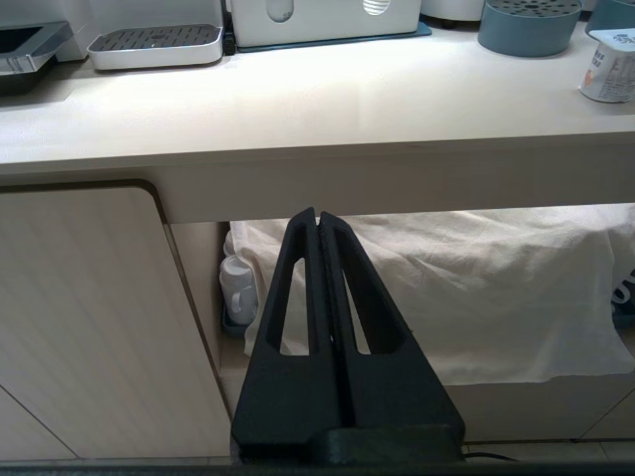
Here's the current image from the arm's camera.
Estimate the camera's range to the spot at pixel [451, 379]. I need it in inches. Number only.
32.4
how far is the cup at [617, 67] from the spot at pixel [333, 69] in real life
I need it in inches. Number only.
12.6
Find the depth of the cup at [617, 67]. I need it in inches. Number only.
19.2
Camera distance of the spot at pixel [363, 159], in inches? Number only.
18.4
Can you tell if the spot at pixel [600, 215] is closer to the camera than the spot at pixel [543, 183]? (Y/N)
N.
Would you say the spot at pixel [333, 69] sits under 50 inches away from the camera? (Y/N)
Y.
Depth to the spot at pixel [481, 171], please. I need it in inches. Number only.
19.2
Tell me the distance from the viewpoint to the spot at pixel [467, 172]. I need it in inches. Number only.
19.3
